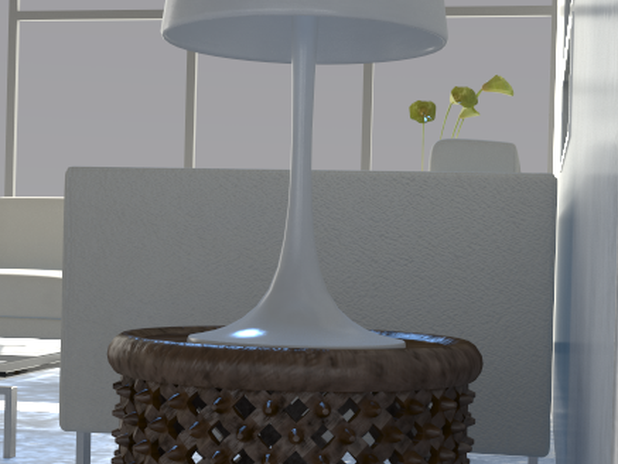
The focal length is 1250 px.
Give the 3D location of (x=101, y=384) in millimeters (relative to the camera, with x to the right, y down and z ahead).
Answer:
(-342, 251, 2057)

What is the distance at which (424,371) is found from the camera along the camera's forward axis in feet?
4.42

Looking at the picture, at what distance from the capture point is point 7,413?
106 inches

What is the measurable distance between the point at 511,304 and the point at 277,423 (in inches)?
28.4

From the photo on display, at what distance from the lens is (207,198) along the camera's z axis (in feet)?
6.67

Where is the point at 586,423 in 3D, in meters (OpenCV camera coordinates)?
(0.28, 0.19, 1.25)

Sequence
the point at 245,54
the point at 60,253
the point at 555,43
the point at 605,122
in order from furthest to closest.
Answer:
the point at 555,43
the point at 60,253
the point at 245,54
the point at 605,122

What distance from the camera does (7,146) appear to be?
6947mm

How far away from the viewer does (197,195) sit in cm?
203

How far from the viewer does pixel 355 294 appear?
198 cm

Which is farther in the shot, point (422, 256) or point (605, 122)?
point (422, 256)

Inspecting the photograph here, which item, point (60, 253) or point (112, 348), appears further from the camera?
point (60, 253)

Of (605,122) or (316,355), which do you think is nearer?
(605,122)

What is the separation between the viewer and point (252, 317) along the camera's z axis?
1491 mm

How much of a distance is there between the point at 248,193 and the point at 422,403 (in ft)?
2.42

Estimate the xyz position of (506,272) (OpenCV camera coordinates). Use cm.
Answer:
(31, 6, 194)

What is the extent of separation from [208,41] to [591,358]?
2.34 feet

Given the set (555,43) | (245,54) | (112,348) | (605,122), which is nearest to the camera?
(605,122)

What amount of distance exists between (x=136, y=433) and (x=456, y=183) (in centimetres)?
76

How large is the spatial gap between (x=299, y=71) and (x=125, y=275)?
2.17 ft

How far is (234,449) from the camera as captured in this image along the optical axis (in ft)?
4.34

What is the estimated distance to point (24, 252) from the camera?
485cm

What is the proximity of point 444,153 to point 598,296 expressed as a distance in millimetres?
996
